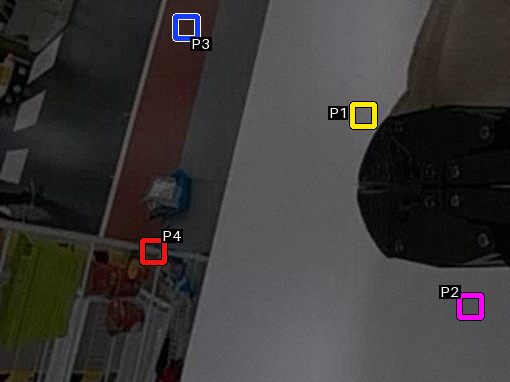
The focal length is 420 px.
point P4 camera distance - 156cm.
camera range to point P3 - 284cm.
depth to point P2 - 36cm.
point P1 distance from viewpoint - 48cm.
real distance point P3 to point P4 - 188cm.
